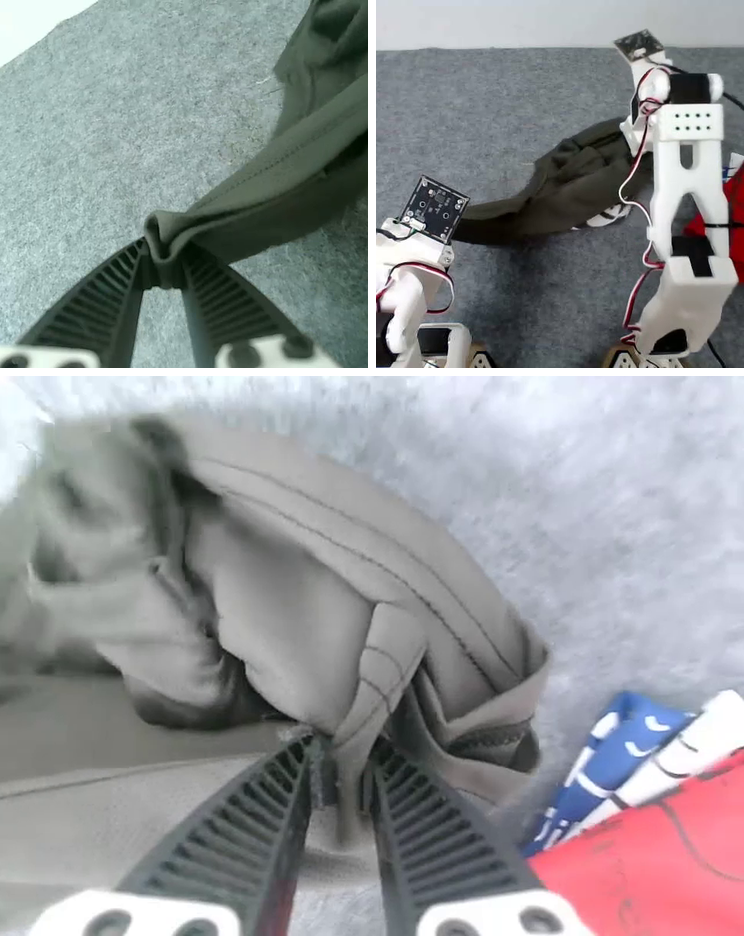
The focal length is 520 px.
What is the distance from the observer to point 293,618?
15.2 cm

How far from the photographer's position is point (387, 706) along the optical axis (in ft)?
0.444

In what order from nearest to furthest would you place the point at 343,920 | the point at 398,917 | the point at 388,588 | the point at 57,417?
1. the point at 398,917
2. the point at 388,588
3. the point at 57,417
4. the point at 343,920

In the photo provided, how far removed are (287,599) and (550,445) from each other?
0.146 meters

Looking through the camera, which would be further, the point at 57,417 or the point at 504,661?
the point at 57,417

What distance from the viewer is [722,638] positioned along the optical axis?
9.86 inches

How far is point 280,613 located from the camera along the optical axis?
0.152 metres

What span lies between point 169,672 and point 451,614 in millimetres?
90

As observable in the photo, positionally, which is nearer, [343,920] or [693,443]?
[693,443]

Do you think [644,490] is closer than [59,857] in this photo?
No

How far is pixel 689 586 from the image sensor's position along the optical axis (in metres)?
0.244

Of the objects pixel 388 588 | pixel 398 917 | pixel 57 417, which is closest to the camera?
pixel 398 917

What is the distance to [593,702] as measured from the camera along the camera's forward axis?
25.3cm

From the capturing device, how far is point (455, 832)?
0.099m

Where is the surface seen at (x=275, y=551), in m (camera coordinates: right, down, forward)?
(-0.029, -0.031, 0.158)

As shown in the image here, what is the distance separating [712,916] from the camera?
213 millimetres

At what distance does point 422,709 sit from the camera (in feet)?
0.497

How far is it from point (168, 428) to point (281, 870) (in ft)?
0.429

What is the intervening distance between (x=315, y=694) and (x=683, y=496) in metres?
0.198

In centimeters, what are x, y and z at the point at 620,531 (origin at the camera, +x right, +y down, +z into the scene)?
(11.2, -5.6, 23.6)

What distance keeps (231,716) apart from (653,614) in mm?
197

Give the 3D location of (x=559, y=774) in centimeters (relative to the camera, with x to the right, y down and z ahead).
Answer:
(9.3, 5.9, 25.9)

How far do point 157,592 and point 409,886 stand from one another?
0.376 feet
